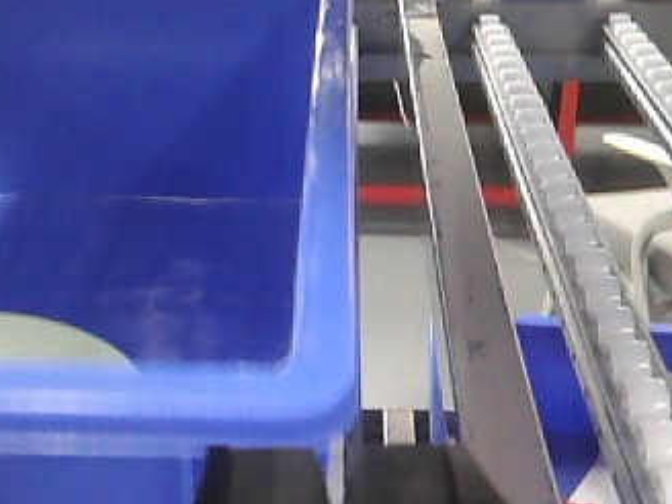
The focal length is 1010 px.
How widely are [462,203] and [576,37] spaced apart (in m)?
0.58

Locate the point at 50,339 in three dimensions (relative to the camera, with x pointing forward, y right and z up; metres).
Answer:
(0.539, -0.151, -0.046)

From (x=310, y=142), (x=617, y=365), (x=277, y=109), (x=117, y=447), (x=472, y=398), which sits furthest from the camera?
(x=277, y=109)

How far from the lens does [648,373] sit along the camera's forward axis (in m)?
0.57

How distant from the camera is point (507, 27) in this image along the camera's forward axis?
1.13 meters

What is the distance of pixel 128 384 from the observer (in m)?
0.26

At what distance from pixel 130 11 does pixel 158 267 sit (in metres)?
0.17

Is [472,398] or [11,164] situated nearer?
[472,398]

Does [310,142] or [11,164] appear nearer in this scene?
[310,142]

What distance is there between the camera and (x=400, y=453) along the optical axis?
112 millimetres

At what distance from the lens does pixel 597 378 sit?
1.925 ft

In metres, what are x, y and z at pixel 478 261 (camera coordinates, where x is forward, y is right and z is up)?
(0.629, 0.088, -0.006)

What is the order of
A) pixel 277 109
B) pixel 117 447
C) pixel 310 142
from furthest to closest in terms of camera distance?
pixel 277 109 > pixel 310 142 > pixel 117 447

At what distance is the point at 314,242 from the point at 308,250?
11 mm

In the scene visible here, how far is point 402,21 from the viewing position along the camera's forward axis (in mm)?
1104

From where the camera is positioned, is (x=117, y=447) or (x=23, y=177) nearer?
(x=117, y=447)

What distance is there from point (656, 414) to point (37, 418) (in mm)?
371

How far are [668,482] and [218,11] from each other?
40.3cm

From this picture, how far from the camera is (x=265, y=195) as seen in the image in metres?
0.73

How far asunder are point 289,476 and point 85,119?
2.062 ft

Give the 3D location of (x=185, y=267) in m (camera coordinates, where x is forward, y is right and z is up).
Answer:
(0.655, -0.097, -0.010)

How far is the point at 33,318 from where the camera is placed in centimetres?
55.4

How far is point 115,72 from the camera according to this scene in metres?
0.69
